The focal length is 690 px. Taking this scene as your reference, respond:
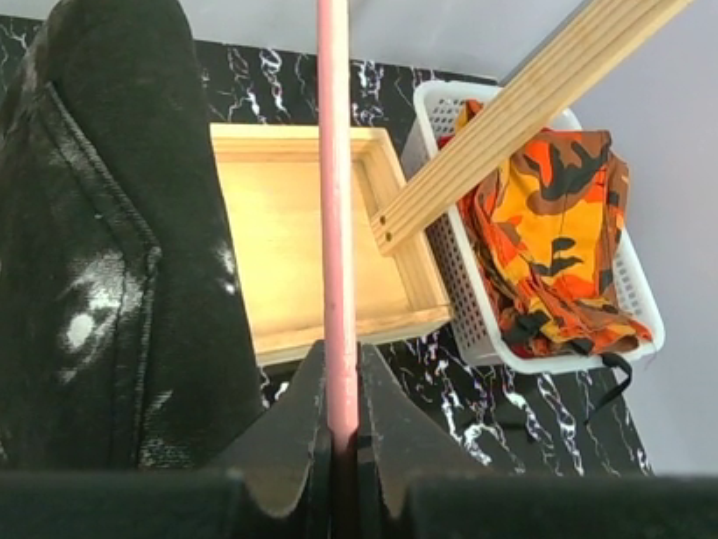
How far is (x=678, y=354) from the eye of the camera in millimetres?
830

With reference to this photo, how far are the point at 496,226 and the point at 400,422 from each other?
0.641 m

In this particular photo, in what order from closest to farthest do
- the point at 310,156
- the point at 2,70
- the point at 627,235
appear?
the point at 2,70
the point at 310,156
the point at 627,235

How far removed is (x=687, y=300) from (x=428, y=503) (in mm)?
875

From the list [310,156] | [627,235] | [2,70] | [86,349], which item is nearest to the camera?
[86,349]

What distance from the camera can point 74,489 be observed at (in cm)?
3.4

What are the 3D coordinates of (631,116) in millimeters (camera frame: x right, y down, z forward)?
(350, -197, 874)

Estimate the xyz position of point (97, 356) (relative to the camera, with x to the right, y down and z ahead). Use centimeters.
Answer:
(-6.0, 2.0, 15.7)

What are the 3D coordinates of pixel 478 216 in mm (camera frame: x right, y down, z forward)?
(122, -54, 697)

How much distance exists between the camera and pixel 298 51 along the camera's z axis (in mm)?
849

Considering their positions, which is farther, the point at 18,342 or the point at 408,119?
the point at 408,119

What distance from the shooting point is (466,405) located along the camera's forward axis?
2.437ft

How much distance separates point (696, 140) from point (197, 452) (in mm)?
809

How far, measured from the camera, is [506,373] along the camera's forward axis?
0.791 meters

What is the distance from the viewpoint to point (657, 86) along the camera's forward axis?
0.843m

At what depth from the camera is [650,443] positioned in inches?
33.61

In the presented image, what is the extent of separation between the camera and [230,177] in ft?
2.342

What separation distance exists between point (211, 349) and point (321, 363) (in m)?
0.044

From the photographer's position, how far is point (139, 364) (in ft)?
0.506

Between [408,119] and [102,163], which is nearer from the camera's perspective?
[102,163]

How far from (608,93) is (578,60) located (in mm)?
422

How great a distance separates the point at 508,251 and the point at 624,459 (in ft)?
1.054

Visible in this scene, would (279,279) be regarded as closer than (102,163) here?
No
